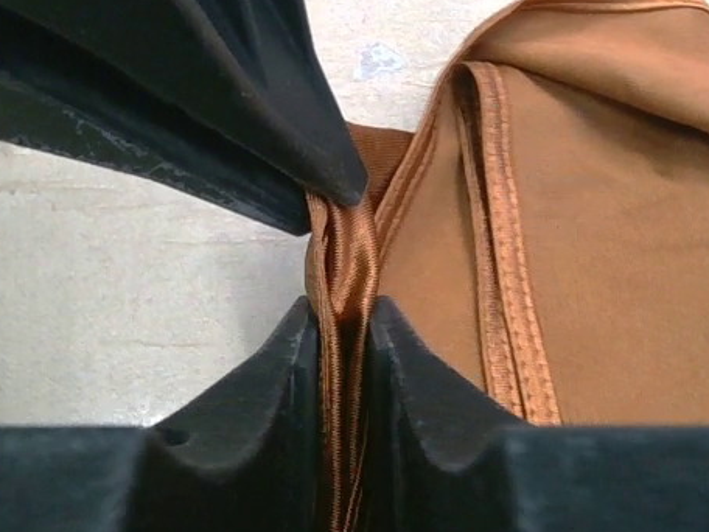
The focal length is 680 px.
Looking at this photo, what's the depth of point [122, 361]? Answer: 0.184 m
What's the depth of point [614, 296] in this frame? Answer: 0.160 m
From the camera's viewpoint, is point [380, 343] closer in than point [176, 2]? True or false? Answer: false
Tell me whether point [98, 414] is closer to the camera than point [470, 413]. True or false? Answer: false
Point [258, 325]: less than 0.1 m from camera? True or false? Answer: false
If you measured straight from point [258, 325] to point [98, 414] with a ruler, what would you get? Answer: 0.048 m
